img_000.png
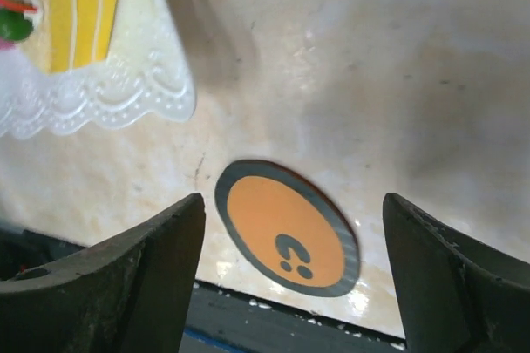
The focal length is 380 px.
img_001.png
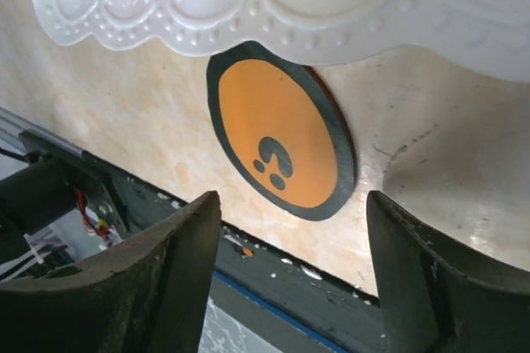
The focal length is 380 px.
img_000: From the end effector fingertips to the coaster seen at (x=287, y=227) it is 5.7 cm.
